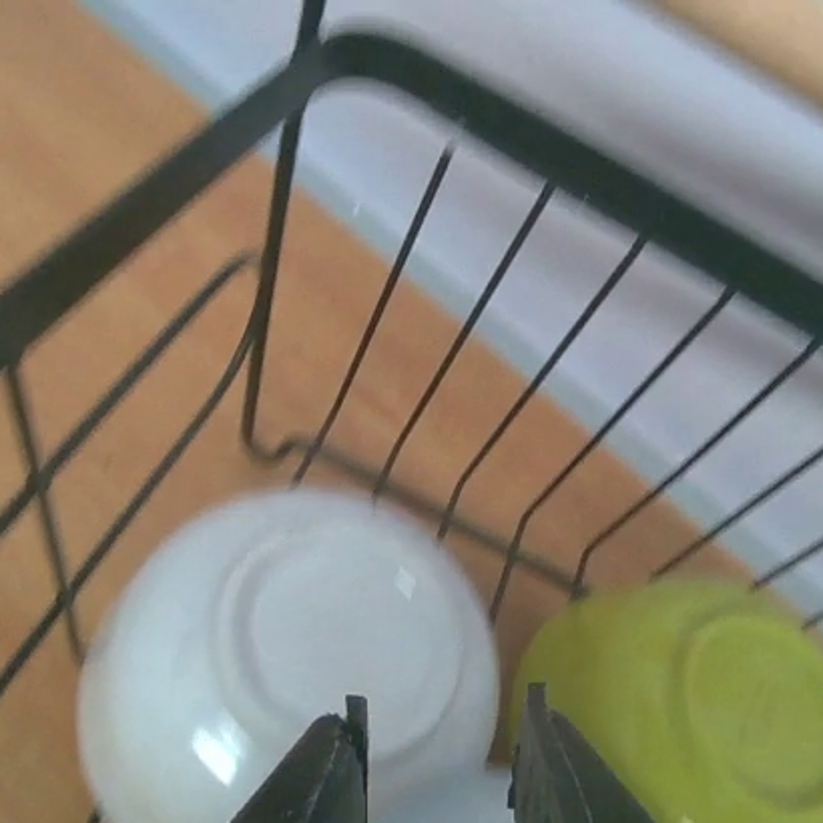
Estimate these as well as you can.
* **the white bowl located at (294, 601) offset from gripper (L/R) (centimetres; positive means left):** 3.4
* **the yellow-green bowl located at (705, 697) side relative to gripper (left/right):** right
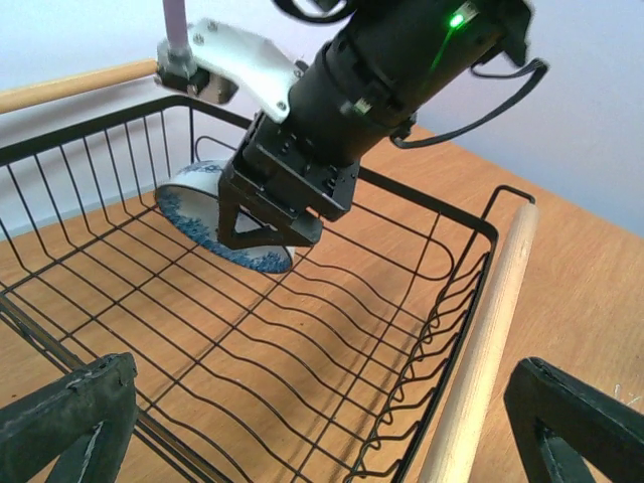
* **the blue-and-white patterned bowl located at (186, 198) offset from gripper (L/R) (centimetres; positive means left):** 10.5
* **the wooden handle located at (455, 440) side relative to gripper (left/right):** right
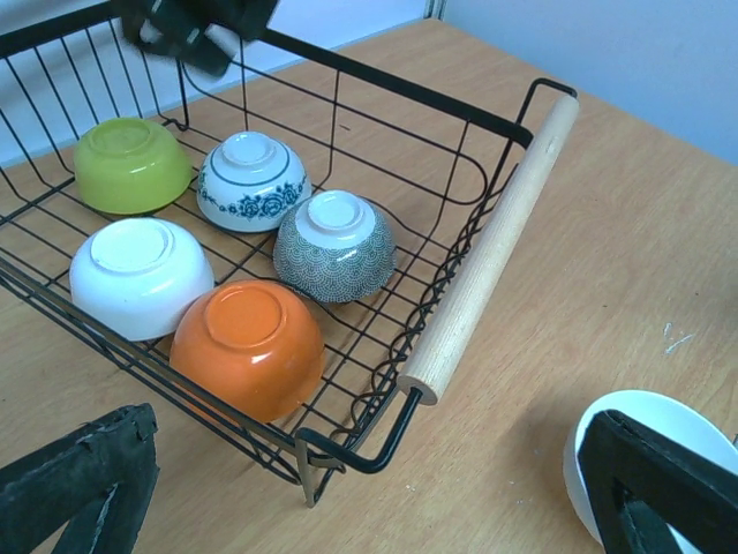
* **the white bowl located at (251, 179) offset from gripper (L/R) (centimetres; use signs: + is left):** 11.3
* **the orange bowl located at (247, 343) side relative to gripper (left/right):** left
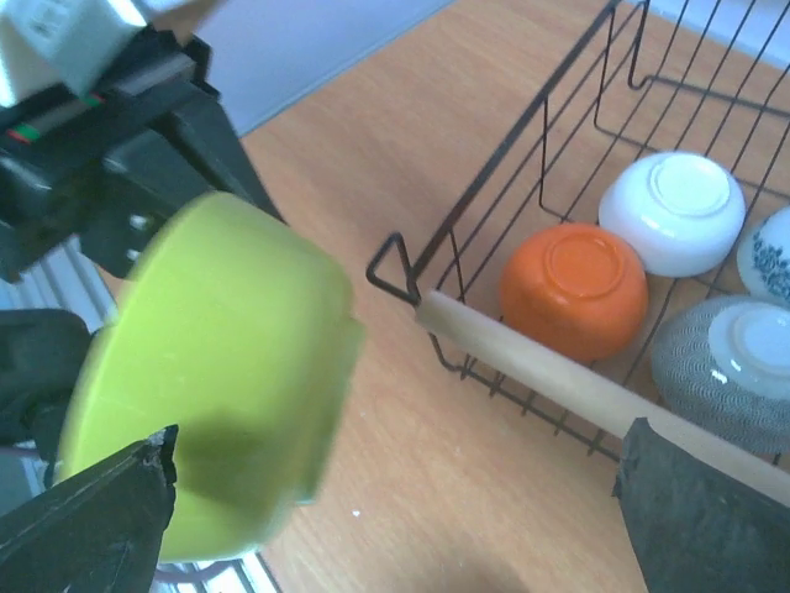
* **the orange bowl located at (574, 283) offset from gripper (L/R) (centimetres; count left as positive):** -12.9
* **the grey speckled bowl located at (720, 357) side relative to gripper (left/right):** right
